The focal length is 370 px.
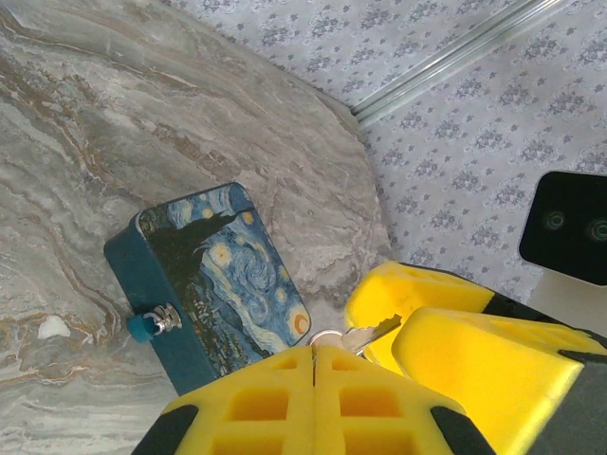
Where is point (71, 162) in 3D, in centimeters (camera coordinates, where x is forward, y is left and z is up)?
(34.0, 21.9, 6.1)

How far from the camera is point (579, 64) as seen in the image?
619mm

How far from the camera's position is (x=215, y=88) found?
52.1 centimetres

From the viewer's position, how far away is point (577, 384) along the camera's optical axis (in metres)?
0.084

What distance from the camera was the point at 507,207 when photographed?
0.672 metres

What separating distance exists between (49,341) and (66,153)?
168mm

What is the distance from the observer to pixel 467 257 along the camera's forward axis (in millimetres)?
711

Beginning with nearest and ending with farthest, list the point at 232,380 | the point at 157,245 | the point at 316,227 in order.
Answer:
the point at 232,380 < the point at 157,245 < the point at 316,227

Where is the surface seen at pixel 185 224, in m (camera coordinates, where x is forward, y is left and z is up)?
(0.320, 0.106, 0.003)

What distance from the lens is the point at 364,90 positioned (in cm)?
82.1

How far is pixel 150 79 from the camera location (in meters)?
0.440

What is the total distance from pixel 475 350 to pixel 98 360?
312 mm

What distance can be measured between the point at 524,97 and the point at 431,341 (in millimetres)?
731

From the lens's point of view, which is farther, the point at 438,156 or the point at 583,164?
the point at 438,156

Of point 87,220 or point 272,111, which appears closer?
point 87,220

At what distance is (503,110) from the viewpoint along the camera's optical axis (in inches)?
27.27

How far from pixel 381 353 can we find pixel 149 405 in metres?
0.276

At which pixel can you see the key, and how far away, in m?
(360, 334), 0.122 m
